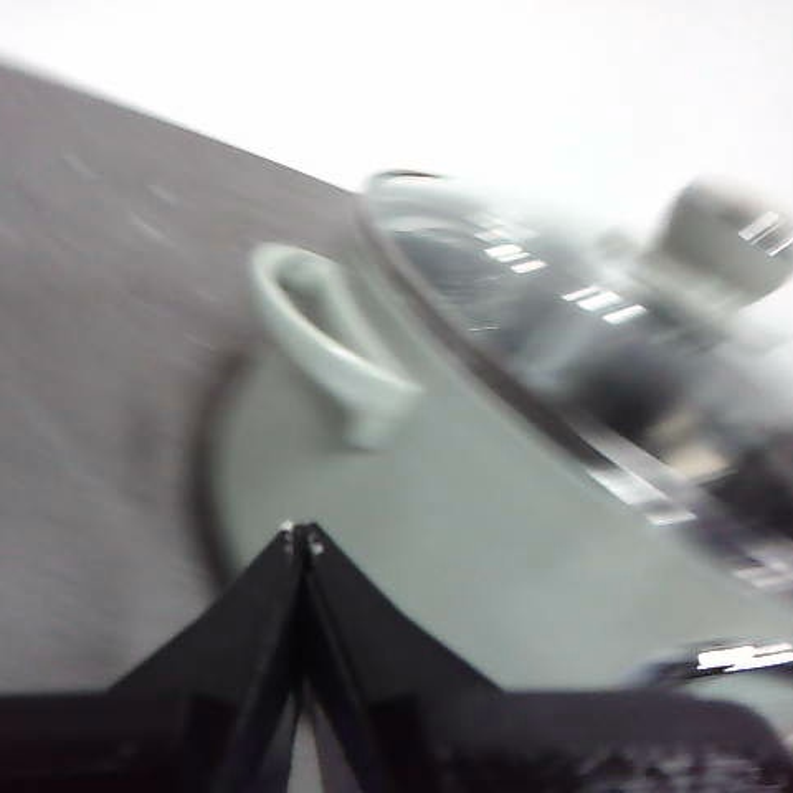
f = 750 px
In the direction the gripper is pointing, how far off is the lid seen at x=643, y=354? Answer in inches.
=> Around 6.0 inches forward.
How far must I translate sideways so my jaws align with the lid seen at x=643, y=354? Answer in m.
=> About 0.127 metres right, I think.
